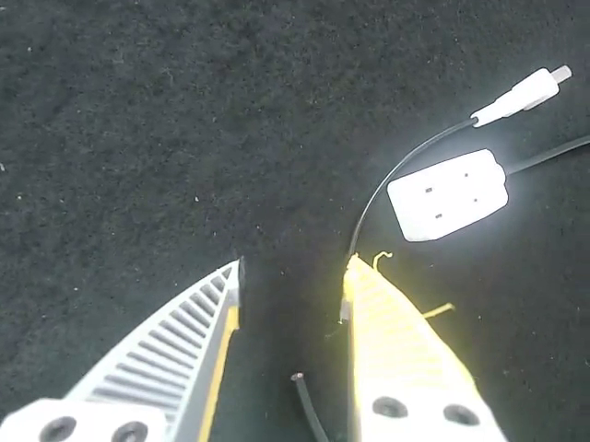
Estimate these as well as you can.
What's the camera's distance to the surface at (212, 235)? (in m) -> 0.171
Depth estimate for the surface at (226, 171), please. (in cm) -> 17.5
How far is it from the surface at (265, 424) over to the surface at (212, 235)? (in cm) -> 7.8
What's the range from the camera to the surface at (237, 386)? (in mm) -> 166
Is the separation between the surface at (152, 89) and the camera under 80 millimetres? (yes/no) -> No.
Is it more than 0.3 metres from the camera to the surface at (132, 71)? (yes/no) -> No.
